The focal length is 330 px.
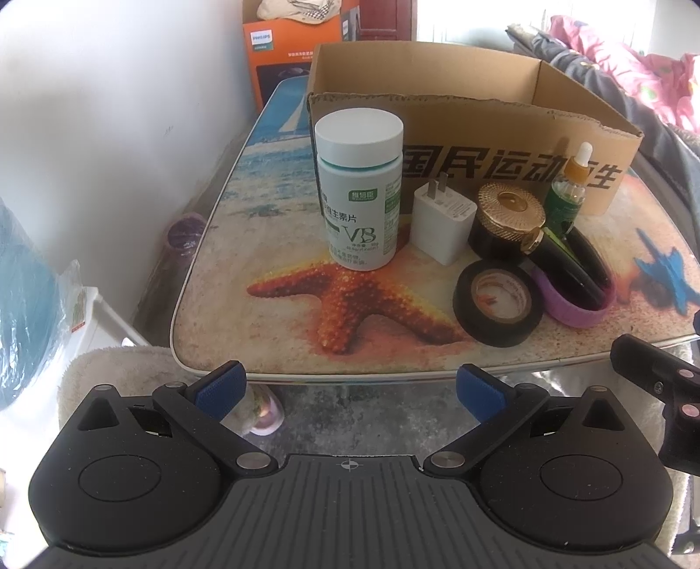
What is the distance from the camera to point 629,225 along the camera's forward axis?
11.01 inches

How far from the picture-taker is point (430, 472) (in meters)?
0.058

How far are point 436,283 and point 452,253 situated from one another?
0.026 m

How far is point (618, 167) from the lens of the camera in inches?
8.93

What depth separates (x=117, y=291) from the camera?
74.1cm

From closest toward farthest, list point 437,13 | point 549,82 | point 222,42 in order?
point 549,82 < point 222,42 < point 437,13

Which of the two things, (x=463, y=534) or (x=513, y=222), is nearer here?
(x=463, y=534)

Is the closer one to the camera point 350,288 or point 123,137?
point 350,288

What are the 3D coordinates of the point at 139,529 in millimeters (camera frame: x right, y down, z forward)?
(-36, 40, 35)

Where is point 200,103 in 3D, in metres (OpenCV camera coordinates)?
(-0.568, -0.703, 1.000)

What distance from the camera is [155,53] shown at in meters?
0.679

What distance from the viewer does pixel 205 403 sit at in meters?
0.097

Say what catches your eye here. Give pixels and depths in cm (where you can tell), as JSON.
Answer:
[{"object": "white vitamin bottle", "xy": [359, 195], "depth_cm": 19.0}, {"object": "blue bag", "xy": [22, 307]}, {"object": "white plug adapter", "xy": [444, 221], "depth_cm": 22.0}, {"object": "gold-lidded black jar", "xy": [508, 221], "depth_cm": 21.5}, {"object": "green dropper bottle", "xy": [569, 193], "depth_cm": 21.9}, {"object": "purple lid", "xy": [578, 302], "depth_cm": 20.1}]

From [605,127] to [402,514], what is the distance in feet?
1.020

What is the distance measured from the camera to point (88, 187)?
0.584m

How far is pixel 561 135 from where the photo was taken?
20.7cm

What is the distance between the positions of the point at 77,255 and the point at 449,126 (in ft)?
2.665

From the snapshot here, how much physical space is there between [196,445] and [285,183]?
29.8 centimetres
